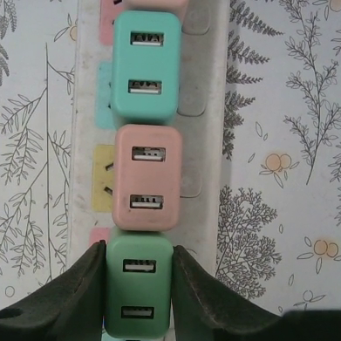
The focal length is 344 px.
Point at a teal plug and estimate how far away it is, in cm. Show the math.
Location: (149, 69)
Edges: (111, 67), (178, 69)
Apparent size = sqrt((178 - 111)^2 + (69 - 67)^2) = 67 px
Actual size: about 2.5 cm
Distance from the camera = focal length * actual size / apparent size = 344 * 2.5 / 67 = 12.8 cm
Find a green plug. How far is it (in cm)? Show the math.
Location: (139, 282)
Edges: (136, 337), (140, 233)
Apparent size = sqrt((140 - 136)^2 + (337 - 233)^2) = 104 px
Actual size: about 3.9 cm
Distance from the camera = focal length * actual size / apparent size = 344 * 3.9 / 104 = 12.9 cm
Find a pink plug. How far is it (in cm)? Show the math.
Location: (147, 178)
Edges: (145, 230), (149, 124)
Apparent size = sqrt((149 - 145)^2 + (230 - 124)^2) = 106 px
Actual size: about 3.9 cm
Distance from the camera = focal length * actual size / apparent size = 344 * 3.9 / 106 = 12.7 cm
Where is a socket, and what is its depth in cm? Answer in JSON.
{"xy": [202, 131], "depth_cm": 17.5}
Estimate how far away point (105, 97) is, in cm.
17.2
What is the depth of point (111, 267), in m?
0.127
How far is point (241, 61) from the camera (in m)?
0.207
